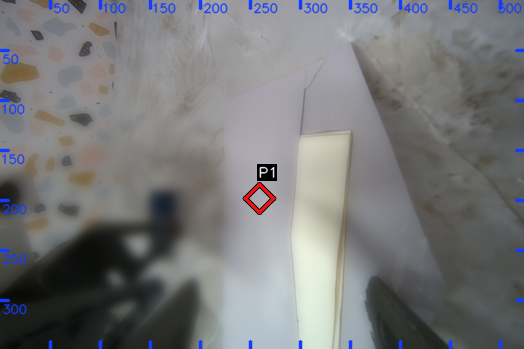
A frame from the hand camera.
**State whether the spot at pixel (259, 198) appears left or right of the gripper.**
left

